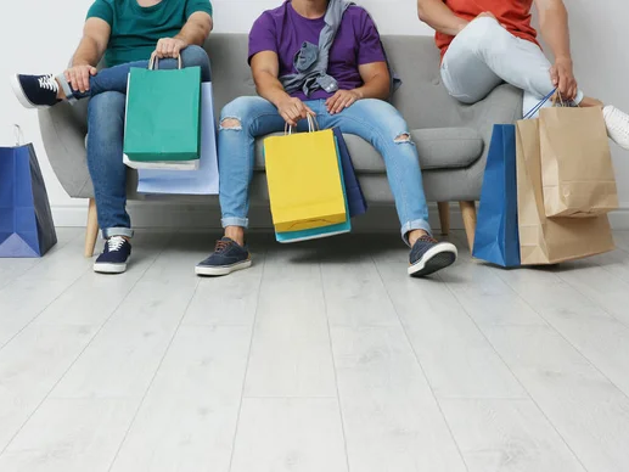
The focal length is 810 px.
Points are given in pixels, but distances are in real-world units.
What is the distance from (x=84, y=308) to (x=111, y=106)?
733 mm

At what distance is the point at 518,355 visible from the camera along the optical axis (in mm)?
1621

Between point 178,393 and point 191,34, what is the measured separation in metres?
1.49

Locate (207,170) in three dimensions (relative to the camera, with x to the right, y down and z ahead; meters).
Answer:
(-0.33, -0.20, 2.46)

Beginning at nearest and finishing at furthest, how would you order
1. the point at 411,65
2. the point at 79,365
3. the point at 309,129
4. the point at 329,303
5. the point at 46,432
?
the point at 46,432, the point at 79,365, the point at 329,303, the point at 309,129, the point at 411,65

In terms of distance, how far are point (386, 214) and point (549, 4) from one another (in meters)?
0.98

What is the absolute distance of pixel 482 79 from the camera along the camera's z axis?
2.59 meters

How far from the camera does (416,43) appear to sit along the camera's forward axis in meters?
2.93

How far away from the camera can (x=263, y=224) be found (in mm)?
3190

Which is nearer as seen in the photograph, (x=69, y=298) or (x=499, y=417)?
(x=499, y=417)

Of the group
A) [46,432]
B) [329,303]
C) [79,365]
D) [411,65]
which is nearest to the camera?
[46,432]

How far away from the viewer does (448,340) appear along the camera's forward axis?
5.63ft

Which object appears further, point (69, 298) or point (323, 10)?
point (323, 10)

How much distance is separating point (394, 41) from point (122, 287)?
1.39 meters

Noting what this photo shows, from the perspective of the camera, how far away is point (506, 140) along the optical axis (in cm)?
232

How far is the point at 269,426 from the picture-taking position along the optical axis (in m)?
1.27

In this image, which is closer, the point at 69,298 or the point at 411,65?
the point at 69,298

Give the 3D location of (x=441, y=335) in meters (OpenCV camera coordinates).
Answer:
(0.27, 0.21, 1.75)

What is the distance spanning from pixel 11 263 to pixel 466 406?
5.41 feet

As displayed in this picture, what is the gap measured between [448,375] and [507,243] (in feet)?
3.05

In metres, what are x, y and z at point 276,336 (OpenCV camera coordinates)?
(-0.08, 0.22, 1.73)

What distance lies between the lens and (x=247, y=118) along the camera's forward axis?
2.41 m

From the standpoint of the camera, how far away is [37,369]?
1.53 meters
